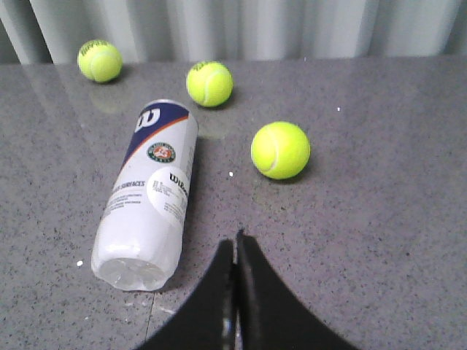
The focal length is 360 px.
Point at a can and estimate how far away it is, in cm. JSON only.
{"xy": [136, 249], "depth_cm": 28.4}
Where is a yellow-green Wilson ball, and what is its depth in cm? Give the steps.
Pixel: (281, 147)
Edge pixels: (259, 129), (301, 171)
Span in the image = sqrt((301 - 259)^2 + (171 - 129)^2) = 59 px
Real span: about 6.5 cm
Distance = focal length * real span / span in the image = 360 * 6.5 / 59 = 39.7 cm
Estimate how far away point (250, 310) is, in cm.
7.6
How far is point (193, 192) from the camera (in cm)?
41.7
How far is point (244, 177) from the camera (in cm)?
43.0
